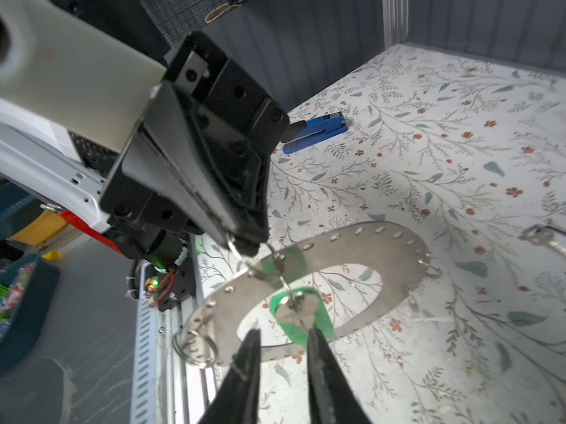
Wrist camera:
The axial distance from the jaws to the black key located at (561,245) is 6.1 in.
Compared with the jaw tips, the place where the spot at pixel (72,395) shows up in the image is lower.
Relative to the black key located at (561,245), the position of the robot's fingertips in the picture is lower.
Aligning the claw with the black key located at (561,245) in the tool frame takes 12.3 in right and 2.7 in down.
